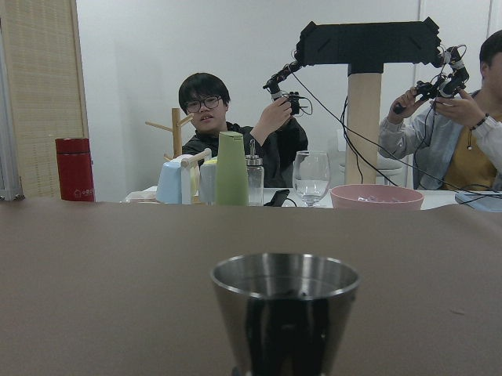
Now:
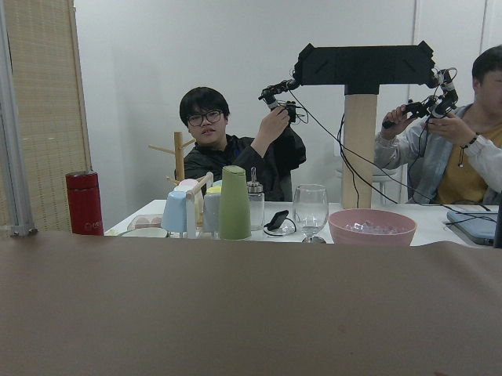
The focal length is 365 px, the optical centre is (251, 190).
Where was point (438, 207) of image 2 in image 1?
[445, 191]
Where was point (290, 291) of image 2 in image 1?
[287, 243]
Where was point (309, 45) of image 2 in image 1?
[311, 22]
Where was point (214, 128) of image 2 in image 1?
[213, 115]
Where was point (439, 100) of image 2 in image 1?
[448, 79]
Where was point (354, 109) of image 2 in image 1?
[357, 89]
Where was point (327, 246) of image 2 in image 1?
[328, 209]
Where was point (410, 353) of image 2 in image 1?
[420, 294]
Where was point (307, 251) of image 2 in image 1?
[306, 212]
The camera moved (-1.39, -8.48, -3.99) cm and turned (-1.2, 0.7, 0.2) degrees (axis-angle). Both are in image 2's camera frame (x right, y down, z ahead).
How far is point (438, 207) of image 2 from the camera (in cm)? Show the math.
Match in image 1: (445, 191)
Lens distortion: small
With the camera's turn undone = (445, 191) rotated by (1.2, -0.7, -0.2) degrees = (439, 183)
Disparity in y = 183 − 207 = -24 px
Pixels from centre = 183 − 190 = -7 px
Depth = (focal length × move down − pixels from centre × move ahead) ÷ disparity = (365 × (-8.48) − (-7) × (-3.99)) ÷ (-24) = (-3095.2 − 27.93) ÷ (-24) = -3123.13 ÷ (-24) = 130.1 cm
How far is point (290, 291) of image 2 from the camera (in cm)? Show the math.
Match in image 1: (287, 243)
Lens distortion: small
With the camera's turn undone = (287, 243) rotated by (1.2, -0.7, -0.2) degrees = (283, 235)
Disparity in y = 235 − 291 = -56 px
Pixels from centre = 235 − 190 = 45 px
Depth = (focal length × move down − pixels from centre × move ahead) ÷ disparity = (365 × (-8.48) − 45 × (-3.99)) ÷ (-56) = (-3095.2 − (-179.55)) ÷ (-56) = -2915.65 ÷ (-56) = 52.1 cm
